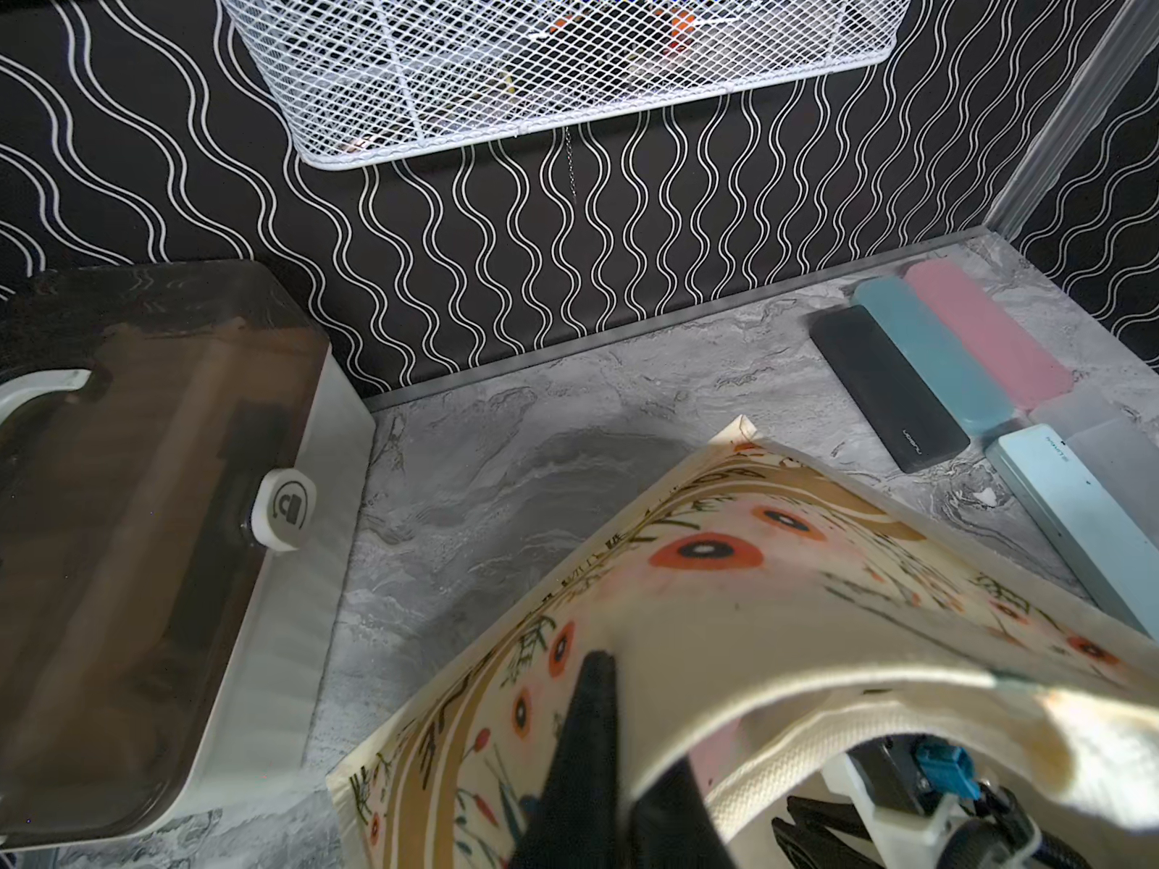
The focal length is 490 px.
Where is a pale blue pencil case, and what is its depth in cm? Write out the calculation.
Pixel: (944, 363)
Endpoints: (872, 279), (999, 429)
Size in the image = sqrt((999 - 872)**2 + (429 - 279)**2) = 197 px
Real size ~ 22.2 cm
Depth = focal length * real size / size in the image = 490 * 22.2 / 197 = 55.2 cm
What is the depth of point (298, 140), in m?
0.260
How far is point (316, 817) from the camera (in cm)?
35.7
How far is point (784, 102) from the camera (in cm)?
48.8
